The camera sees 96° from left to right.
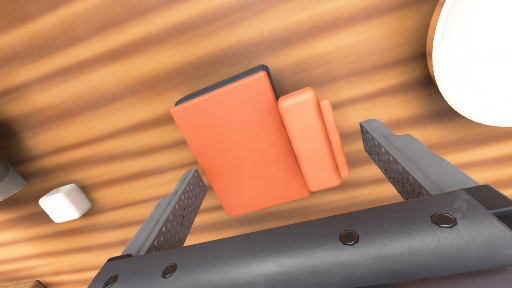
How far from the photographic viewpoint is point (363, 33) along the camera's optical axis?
5.97 inches

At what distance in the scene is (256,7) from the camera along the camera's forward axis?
0.492 ft

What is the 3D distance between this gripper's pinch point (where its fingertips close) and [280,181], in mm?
20

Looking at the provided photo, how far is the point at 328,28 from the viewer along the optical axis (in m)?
0.15

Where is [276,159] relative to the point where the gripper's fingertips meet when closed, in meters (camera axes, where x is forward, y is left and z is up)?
(0.003, 0.000, -0.001)

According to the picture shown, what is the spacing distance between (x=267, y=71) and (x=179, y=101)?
6.3cm

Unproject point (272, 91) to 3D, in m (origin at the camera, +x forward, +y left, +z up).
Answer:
(0.140, -0.010, 0.032)

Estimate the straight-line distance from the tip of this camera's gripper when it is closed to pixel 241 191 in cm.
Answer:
3.9

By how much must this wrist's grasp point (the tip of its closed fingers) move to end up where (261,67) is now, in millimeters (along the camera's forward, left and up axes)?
(-10, 10, 58)

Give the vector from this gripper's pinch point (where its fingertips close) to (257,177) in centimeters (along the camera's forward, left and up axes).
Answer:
(1.0, 1.3, -1.4)

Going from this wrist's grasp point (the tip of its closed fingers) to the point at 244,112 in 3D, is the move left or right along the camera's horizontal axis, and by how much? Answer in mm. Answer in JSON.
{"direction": "left", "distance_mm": 21}

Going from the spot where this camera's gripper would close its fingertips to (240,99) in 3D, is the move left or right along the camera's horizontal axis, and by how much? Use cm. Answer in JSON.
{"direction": "left", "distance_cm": 2.3}

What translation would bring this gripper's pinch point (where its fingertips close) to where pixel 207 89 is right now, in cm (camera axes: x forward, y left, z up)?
(-0.3, 4.6, 4.6)

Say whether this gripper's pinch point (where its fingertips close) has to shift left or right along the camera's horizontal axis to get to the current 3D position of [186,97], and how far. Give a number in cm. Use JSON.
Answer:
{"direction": "left", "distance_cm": 6.1}

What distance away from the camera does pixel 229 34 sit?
6.22 inches

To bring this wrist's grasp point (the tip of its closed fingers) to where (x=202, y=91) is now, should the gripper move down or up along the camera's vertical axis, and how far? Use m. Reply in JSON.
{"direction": "up", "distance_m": 0.045}

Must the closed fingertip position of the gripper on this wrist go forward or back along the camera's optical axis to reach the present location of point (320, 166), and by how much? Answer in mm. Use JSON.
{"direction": "back", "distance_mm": 18}

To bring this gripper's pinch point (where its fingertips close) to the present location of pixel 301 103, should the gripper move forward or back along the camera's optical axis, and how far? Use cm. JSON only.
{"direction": "back", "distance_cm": 3.3}
